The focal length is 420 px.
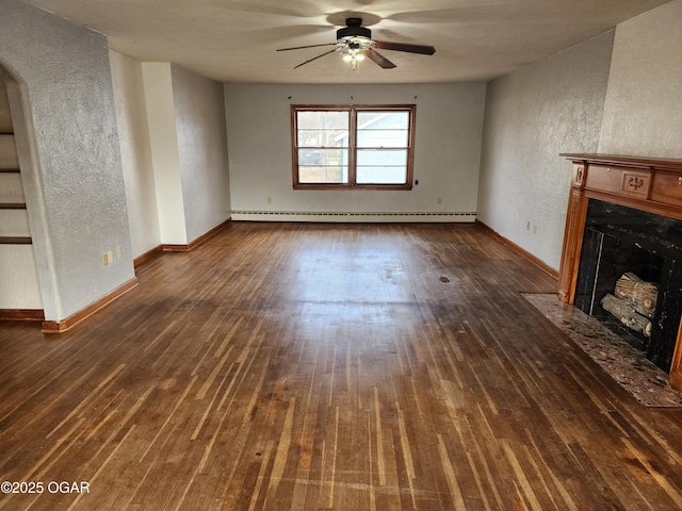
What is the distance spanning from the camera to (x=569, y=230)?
4.05m

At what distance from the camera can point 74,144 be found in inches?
140

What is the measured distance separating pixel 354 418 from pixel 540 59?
16.3ft

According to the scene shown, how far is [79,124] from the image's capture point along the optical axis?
11.9 ft

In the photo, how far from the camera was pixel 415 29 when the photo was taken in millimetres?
3697

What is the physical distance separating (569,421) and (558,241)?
288 cm

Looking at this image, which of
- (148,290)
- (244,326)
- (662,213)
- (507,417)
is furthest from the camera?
(148,290)

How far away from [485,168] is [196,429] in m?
6.64

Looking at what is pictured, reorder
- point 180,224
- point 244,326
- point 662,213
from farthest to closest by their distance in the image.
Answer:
point 180,224 → point 244,326 → point 662,213

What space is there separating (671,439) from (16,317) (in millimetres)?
4769

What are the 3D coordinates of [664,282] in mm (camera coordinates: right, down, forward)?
(2193, 184, 2859)

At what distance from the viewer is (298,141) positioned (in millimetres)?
7883

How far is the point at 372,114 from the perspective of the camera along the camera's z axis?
304 inches

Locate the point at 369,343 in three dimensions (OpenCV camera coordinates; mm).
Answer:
(220, 686, 3291)

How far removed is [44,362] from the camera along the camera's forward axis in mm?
2977

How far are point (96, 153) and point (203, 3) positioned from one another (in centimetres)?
176

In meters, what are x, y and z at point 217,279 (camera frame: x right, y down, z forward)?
(-1.41, 0.28, 4.84)

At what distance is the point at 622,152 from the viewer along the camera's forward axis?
370 cm

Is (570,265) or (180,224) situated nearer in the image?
(570,265)

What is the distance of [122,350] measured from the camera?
316cm

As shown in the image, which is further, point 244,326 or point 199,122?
point 199,122

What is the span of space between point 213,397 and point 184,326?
46.8 inches

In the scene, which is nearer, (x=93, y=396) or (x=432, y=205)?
(x=93, y=396)
